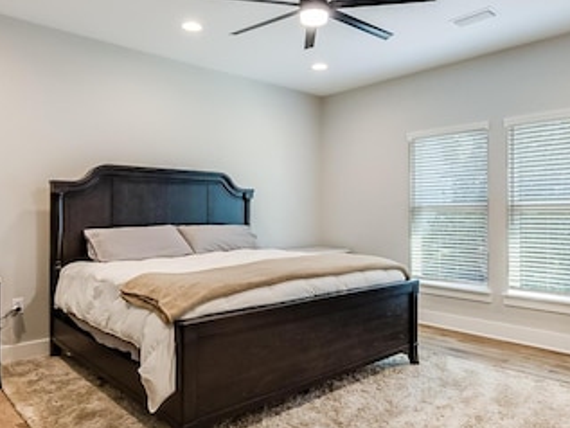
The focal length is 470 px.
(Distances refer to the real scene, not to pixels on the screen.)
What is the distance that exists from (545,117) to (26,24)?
426 centimetres

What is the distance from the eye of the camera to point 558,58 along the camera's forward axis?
3.86 metres

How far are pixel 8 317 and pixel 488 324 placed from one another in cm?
402

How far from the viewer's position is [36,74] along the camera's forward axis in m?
3.78

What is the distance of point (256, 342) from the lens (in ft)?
8.16

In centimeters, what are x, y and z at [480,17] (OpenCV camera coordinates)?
(148, -148, 349)

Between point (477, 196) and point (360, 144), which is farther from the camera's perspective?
point (360, 144)

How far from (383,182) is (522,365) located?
2415mm

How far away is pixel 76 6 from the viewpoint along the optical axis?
343 centimetres

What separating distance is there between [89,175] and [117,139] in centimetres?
47

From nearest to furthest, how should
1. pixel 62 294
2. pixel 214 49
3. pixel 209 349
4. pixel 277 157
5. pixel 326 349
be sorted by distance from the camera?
pixel 209 349, pixel 326 349, pixel 62 294, pixel 214 49, pixel 277 157

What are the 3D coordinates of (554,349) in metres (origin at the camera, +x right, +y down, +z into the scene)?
(2.24, 1.13, 3.86)

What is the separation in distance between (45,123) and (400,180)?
3413 millimetres

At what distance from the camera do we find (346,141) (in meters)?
5.67

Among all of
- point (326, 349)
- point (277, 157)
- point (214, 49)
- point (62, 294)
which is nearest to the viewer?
point (326, 349)

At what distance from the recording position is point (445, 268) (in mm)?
4716

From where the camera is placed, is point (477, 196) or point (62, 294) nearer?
point (62, 294)

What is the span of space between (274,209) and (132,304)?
9.95 feet

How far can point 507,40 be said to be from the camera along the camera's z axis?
156 inches

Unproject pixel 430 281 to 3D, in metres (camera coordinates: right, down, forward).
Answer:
(1.50, 0.69, 4.81)

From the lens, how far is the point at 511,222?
13.7 ft

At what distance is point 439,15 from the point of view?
3.46 metres

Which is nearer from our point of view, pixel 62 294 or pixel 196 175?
pixel 62 294
